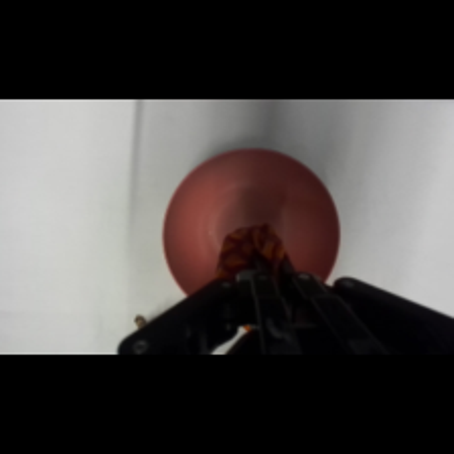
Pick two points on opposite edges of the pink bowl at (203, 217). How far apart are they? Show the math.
Physical size ≈ 16.9 cm
Edges: (165, 226), (334, 208)
Size in the image = √((334 − 165)² + (226 − 208)²) = 170 px
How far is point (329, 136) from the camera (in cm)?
28.1
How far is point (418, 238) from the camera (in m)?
0.293
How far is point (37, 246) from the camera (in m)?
0.314
